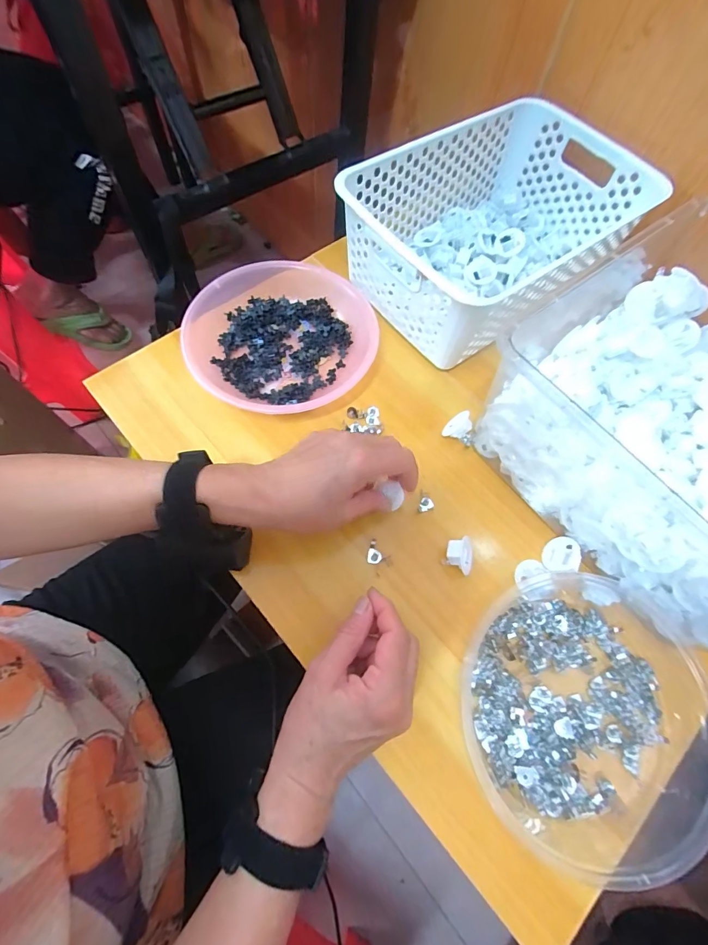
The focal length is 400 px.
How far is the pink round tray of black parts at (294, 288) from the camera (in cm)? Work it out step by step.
Edges: (180, 337), (379, 337)
Physical span ≈ 21.1 cm
Span in pixels = 379 - 180 = 199 px
Distance = focal length · physical span / span in pixels = 400 · 21.1 / 199 = 42.4 cm
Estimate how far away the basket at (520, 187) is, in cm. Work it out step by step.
Edges: (372, 305), (603, 134)
Physical span ≈ 32.2 cm
Span in pixels = √((603 - 372)² + (305 - 134)²) = 287 px
Distance = focal length · physical span / span in pixels = 400 · 32.2 / 287 = 44.9 cm
